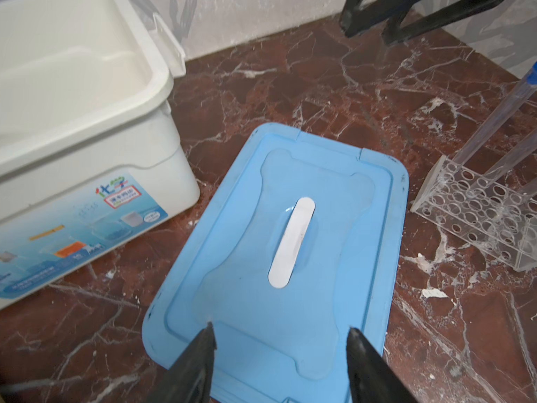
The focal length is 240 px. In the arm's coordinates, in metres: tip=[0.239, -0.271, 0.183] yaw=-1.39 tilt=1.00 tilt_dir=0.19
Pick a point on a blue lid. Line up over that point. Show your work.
Blue lid: at (281, 330)
Spot straight below the gripper: (278, 352)
Gap right in the image ≈ 0.003 m
Gap up in the image ≈ 0.019 m
Image right, in the arm's axes = (cos(yaw), sin(yaw)) = (cos(-1.39), sin(-1.39)) = (0.180, -0.984)
Image up, in the arm's axes = (-sin(yaw), cos(yaw)) = (0.984, 0.180)
Move = gap right × image right + gap up × image up = 0.003 × (0.180, -0.984) + 0.019 × (0.984, 0.180) = (0.019, 0.000) m
New position = tip + move = (0.239, -0.271) + (0.019, 0.000) = (0.258, -0.271) m
Distance to move = √(0.019² + 0.000²) = 0.019 m
Lined up already (within 0.02 m)? 0.019 < 0.02, so yes
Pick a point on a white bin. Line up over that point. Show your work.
White bin: at (67, 169)
Spot straight below the gripper: (278, 352)
Gap right in the image ≈ -0.159 m
Gap up in the image ≈ 0.110 m
Image right, in the arm's axes = (cos(yaw), sin(yaw)) = (cos(-1.39), sin(-1.39)) = (0.180, -0.984)
Image up, in the arm's axes = (-sin(yaw), cos(yaw)) = (0.984, 0.180)
Move = gap right × image right + gap up × image up = -0.159 × (0.180, -0.984) + 0.110 × (0.984, 0.180) = (0.080, 0.176) m
New position = tip + move = (0.239, -0.271) + (0.080, 0.176) = (0.319, -0.095) m
Distance to move = √(0.080² + 0.176²) = 0.193 m
Lined up already (within 0.02 m)? 0.193 ≥ 0.02, so no
